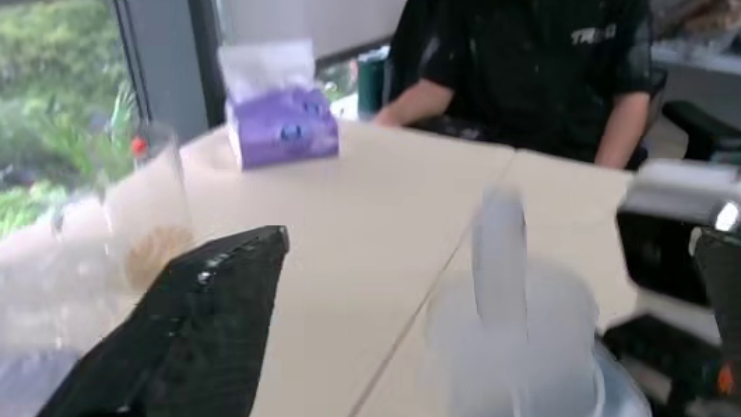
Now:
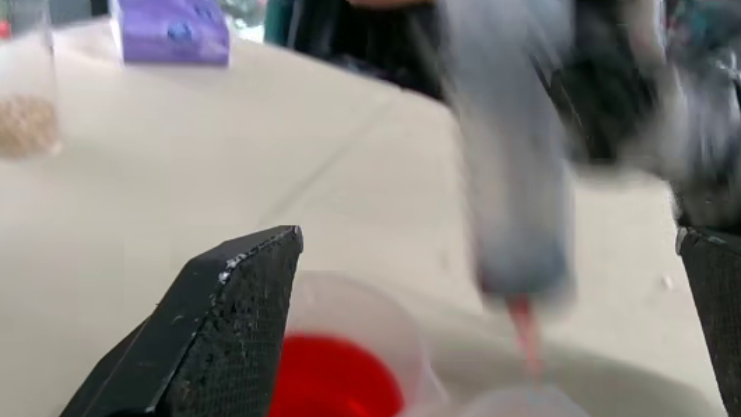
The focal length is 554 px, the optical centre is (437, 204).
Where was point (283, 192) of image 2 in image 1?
[417, 290]
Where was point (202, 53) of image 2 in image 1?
[313, 148]
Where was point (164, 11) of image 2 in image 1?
[275, 115]
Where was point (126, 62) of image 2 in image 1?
[245, 168]
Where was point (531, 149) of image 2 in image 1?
out of view
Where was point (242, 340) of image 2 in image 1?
on the gripper
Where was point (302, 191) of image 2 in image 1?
[436, 286]
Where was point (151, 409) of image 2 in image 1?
on the gripper
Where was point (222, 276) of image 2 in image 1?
on the gripper
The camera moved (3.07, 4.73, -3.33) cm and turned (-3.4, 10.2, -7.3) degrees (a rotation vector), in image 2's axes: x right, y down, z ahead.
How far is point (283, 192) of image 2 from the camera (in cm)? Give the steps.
In image 1: (417, 290)
Lens distortion: small
Without the rotation = (417, 290) rotated by (3.4, -10.2, 7.3) degrees = (308, 249)
Parallax in y = 249 - 192 = 57 px
Pixels from centre = 249 - 204 = 45 px
Depth = (focal length × move down - pixels from centre × move ahead) / parallax = (554 × 4.73 - 45 × (-3.33)) / 57 = (2620.42 - (-149.85)) / 57 = 2770.27 / 57 = 48.6 cm
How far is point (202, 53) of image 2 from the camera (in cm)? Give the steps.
In image 1: (313, 148)
Lens distortion: small
Without the rotation = (313, 148) rotated by (3.4, -10.2, 7.3) degrees = (214, 87)
Parallax in y = 87 - 53 = 34 px
Pixels from centre = 87 - 204 = -117 px
Depth = (focal length × move down - pixels from centre × move ahead) / parallax = (554 × 4.73 - (-117) × (-3.33)) / 34 = (2620.42 - 389.61) / 34 = 2230.81 / 34 = 65.6 cm
